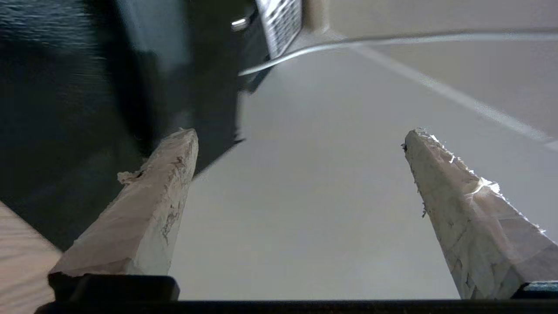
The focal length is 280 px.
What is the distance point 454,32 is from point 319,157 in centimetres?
25.8

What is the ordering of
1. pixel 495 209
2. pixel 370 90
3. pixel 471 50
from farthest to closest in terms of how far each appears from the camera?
pixel 370 90
pixel 471 50
pixel 495 209

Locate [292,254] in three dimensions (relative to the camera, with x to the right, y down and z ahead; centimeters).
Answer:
(1.8, 15.5, 45.7)

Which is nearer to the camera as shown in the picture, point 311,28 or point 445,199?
point 445,199

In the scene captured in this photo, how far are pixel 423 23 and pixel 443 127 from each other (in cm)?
16.4

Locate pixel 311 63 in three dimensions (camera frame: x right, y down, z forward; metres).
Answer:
(0.056, -0.173, 0.516)

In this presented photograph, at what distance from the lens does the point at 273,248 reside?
464 mm

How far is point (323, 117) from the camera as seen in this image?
19.35 inches

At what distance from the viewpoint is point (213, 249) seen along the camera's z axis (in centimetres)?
48.3

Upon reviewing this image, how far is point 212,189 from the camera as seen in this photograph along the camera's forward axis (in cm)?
50.3

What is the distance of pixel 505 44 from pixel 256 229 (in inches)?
16.98

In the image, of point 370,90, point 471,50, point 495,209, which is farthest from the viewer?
point 370,90

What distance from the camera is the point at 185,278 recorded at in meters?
0.483

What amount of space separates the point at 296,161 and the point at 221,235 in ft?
0.593

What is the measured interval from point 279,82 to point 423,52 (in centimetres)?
24.3

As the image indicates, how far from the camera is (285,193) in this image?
0.478 m

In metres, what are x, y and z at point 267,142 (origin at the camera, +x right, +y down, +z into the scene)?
(-0.023, -0.028, 0.501)

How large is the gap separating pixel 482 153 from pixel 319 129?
255mm

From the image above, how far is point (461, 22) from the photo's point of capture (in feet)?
1.157

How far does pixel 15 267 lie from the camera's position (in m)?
0.339

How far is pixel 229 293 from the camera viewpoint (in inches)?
18.26

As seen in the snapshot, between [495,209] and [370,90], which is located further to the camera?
[370,90]

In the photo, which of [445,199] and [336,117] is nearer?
[445,199]
